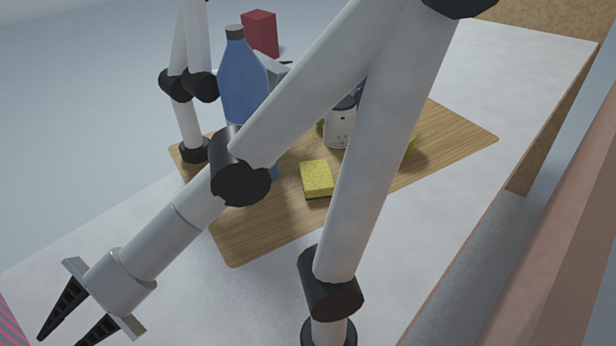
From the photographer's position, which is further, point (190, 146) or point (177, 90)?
point (190, 146)

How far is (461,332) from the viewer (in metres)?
1.255

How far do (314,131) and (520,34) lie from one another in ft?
3.118

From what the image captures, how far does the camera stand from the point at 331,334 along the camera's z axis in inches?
17.11

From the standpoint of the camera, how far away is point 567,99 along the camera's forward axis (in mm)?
1400

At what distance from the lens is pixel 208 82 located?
657 millimetres

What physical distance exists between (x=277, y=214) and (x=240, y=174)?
36.2cm

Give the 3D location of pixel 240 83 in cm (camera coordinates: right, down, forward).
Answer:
(-11.1, -14.7, 60.3)

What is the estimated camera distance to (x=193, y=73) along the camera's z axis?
659mm

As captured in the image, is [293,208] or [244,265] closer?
[244,265]

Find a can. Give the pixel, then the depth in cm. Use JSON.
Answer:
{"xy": [339, 123], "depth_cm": 79.3}

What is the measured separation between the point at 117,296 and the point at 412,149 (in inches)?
25.09

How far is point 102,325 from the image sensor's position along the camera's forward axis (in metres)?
0.350

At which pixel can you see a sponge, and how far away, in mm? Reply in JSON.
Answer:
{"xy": [316, 179], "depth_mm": 727}

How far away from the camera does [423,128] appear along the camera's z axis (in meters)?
0.898

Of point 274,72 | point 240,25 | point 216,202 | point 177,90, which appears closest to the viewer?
point 216,202

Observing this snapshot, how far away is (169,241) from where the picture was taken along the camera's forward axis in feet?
1.144

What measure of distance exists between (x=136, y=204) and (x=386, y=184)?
0.599m

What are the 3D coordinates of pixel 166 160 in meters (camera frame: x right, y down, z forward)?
(-0.790, -0.071, 2.040)
